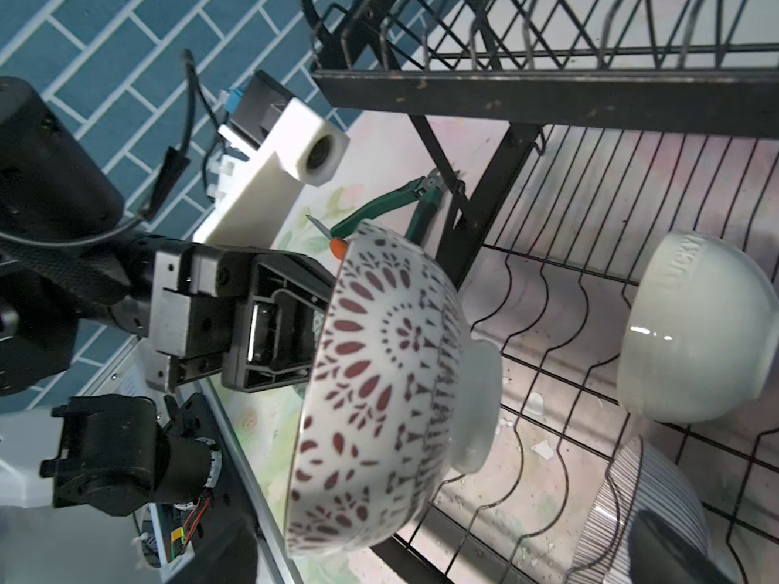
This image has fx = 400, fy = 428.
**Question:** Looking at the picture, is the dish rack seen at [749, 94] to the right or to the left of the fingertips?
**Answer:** right

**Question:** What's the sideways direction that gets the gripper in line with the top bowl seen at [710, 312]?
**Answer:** right

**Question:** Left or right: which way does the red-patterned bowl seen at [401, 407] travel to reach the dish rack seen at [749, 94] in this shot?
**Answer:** right

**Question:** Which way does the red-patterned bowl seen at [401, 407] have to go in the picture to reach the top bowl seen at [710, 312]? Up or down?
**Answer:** up

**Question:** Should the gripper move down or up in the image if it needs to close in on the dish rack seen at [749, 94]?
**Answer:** up

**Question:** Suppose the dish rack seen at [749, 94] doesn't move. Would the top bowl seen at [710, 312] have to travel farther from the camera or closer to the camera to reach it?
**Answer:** closer

